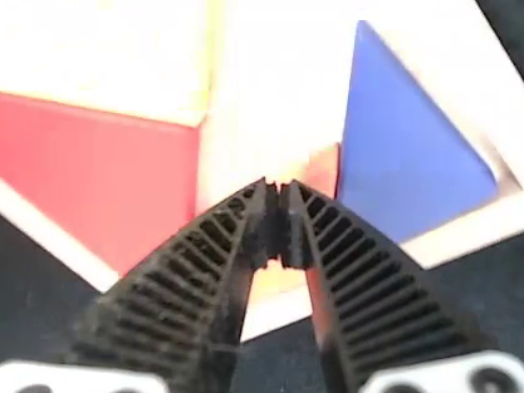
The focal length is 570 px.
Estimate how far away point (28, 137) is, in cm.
14.0
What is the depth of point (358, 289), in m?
0.096
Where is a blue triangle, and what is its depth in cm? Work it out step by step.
Location: (410, 171)
Edge pixels: (339, 182), (433, 102)
Size in pixels = √((433 - 339)² + (182 - 102)²) = 123 px
Real size ≈ 3.1 cm
Distance from the camera = focal length × real size / size in pixels = 570 × 3.1 / 123 = 14.4 cm
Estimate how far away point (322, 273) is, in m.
0.099
